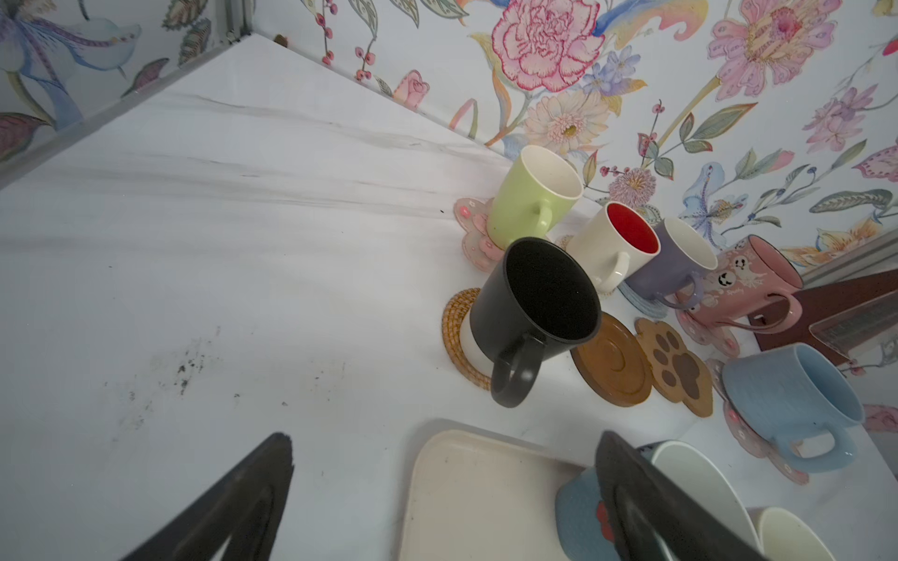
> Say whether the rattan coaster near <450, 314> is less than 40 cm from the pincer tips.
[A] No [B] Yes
B
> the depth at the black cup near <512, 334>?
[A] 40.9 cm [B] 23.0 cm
B
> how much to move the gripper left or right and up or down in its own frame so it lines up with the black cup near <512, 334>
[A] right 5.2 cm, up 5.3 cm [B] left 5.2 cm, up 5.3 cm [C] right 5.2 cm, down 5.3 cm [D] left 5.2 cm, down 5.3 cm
C
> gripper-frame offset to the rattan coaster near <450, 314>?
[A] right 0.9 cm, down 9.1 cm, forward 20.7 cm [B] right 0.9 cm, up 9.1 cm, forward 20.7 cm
A
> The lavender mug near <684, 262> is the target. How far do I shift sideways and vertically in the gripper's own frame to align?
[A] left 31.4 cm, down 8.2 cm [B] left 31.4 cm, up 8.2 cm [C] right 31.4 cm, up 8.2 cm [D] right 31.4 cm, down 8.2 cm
D
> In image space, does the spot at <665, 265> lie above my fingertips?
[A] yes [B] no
A
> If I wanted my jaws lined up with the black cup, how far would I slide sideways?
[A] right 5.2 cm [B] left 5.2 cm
A
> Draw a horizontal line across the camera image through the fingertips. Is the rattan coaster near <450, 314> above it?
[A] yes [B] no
A
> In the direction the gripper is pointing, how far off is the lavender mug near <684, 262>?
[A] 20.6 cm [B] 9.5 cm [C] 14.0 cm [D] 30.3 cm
D
